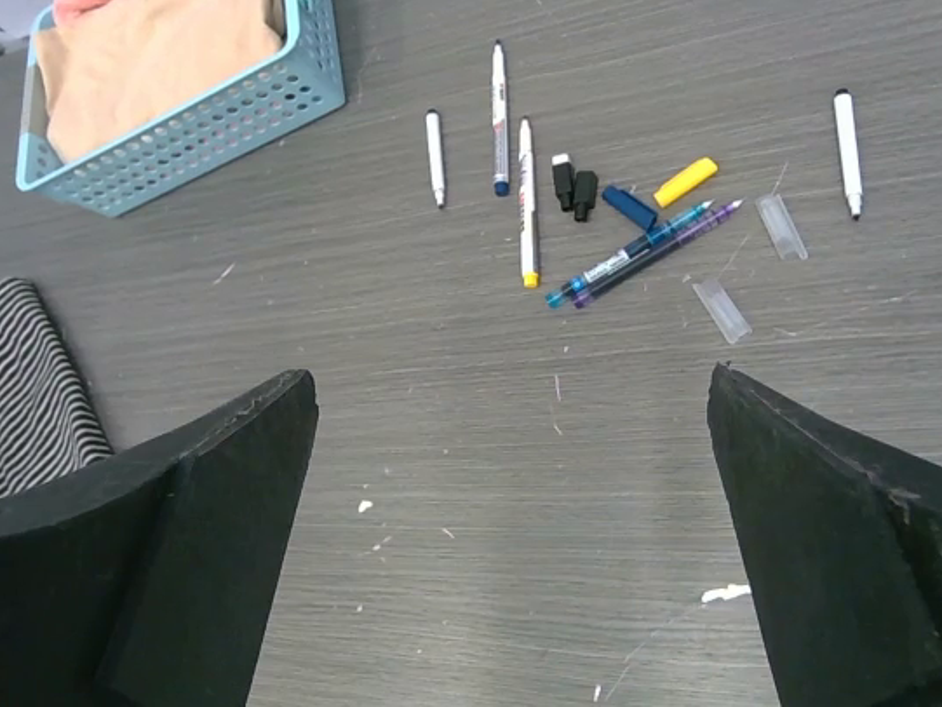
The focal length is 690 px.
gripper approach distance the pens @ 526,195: 28 centimeters.
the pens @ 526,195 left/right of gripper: Right.
